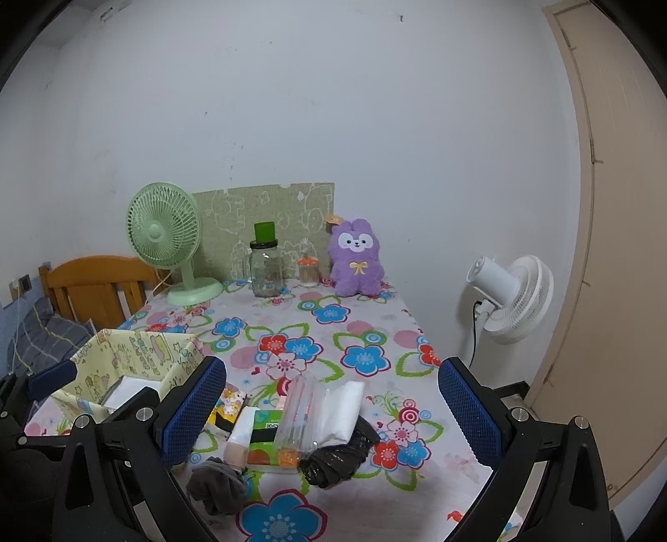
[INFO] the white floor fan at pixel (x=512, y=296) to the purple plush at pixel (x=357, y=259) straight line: 47 centimetres.
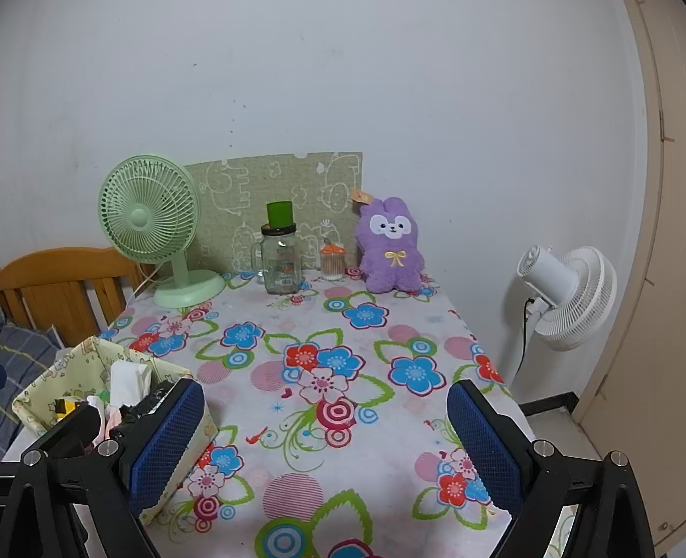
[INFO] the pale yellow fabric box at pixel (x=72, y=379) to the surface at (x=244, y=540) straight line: 29 centimetres.
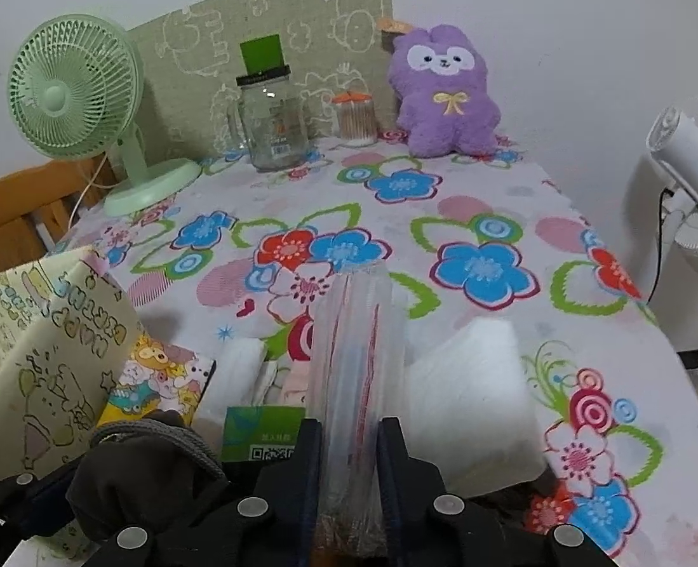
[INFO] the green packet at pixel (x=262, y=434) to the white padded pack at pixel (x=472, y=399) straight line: 9 centimetres.
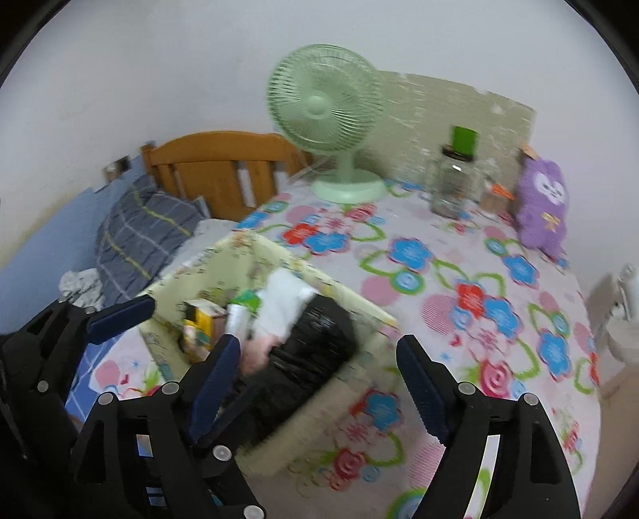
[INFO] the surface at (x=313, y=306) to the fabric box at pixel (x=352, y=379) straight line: 6 centimetres.
